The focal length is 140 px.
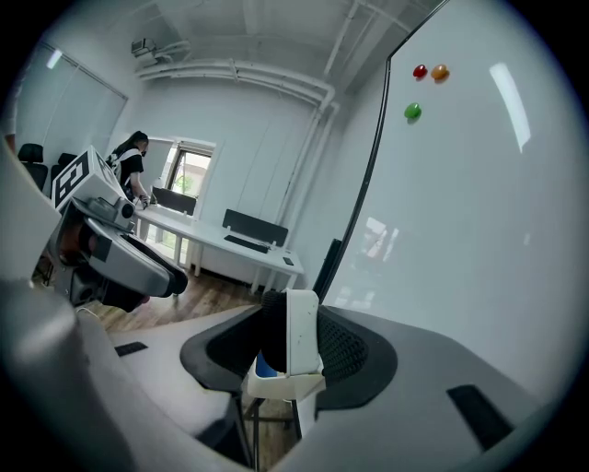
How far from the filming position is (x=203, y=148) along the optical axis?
160.1 centimetres

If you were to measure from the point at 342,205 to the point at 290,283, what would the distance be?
0.846 m

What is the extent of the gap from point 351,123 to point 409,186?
6.577 ft

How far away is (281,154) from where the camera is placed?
1642 millimetres

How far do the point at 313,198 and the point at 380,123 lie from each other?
160.4 centimetres

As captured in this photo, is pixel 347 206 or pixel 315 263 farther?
pixel 315 263

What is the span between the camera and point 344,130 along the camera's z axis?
161.0 centimetres

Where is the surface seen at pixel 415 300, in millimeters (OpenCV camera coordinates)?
(106, 53, 90)

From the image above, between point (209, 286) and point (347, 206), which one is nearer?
point (347, 206)

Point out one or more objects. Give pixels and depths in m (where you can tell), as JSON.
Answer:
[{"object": "white whiteboard box", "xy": [273, 386]}, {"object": "eraser", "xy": [298, 334], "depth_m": 0.086}]

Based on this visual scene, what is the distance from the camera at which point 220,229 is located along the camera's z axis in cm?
155.9

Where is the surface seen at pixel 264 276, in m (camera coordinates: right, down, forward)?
(-0.394, 0.538, 1.887)

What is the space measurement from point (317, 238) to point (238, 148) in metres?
1.525

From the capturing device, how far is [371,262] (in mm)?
162

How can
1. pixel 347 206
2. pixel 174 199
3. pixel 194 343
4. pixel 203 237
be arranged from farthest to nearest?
1. pixel 174 199
2. pixel 203 237
3. pixel 347 206
4. pixel 194 343

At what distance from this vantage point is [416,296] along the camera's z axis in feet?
0.297

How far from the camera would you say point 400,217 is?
0.437ft

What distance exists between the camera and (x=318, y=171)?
67.96 inches
